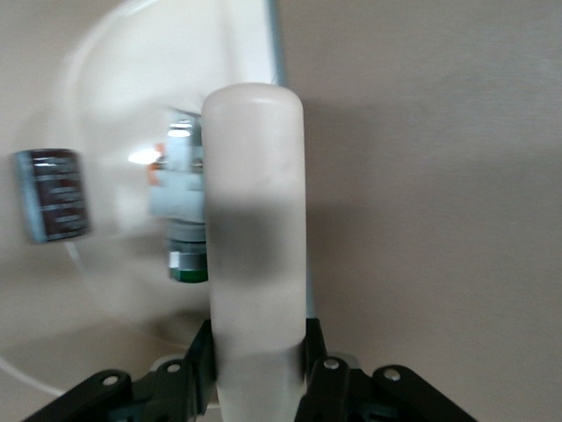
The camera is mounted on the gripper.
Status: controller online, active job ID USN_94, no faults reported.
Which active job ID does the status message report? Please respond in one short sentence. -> The active job ID is USN_94.
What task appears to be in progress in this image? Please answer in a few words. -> Grasping a white cylindrical object
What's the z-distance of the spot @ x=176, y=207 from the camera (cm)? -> 15.2
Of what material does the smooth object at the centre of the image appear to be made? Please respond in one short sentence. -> It appears to be made of plastic.
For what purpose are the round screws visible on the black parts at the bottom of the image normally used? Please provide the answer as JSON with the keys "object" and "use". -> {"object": "screws", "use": "fastening parts together"}
